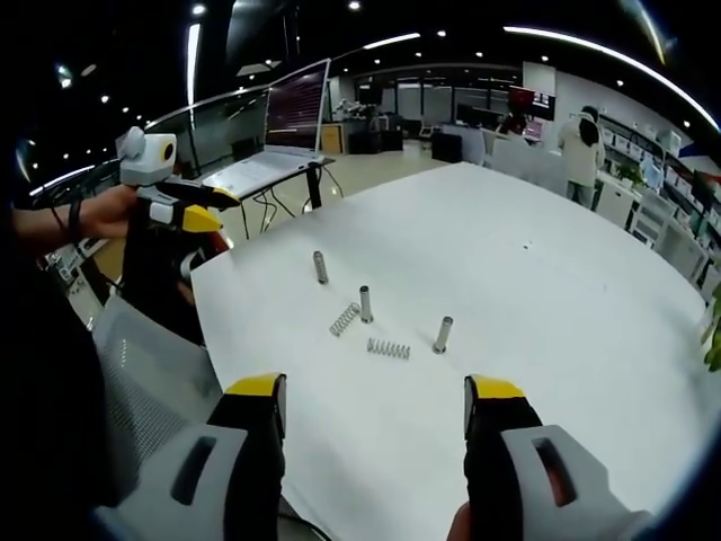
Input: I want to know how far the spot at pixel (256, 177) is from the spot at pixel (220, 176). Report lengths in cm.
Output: 21.2
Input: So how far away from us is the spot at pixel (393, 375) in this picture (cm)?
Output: 25.6
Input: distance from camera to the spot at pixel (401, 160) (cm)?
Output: 410.1
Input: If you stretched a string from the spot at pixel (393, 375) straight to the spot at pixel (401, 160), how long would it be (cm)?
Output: 450.7
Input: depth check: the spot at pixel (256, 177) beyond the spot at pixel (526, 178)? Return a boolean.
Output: false
